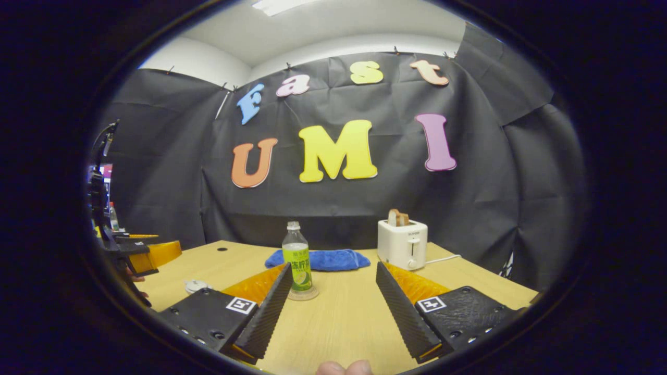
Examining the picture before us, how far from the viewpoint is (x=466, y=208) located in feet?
1.81

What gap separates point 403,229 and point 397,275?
13.68 inches

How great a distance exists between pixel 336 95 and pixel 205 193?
111.6 centimetres

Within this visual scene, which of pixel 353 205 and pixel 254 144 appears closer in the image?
pixel 353 205

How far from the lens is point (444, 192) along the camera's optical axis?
595mm

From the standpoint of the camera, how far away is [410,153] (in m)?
0.65

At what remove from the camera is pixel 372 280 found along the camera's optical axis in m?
0.40

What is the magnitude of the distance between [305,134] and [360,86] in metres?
0.47

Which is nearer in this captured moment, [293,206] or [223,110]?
[293,206]

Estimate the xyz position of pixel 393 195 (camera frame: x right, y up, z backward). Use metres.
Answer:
(0.234, -0.018, -0.650)

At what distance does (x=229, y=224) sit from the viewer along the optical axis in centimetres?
84.6

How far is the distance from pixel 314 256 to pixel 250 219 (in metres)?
0.45

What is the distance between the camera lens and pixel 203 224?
0.88m

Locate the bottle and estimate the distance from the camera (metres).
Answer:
(296,261), 0.330 metres

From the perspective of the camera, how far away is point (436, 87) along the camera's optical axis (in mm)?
654

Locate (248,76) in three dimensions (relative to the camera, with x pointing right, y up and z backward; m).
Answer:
(-0.976, 1.463, -1.237)

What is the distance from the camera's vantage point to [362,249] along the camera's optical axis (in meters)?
0.68

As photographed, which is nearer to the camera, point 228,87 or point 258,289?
point 258,289
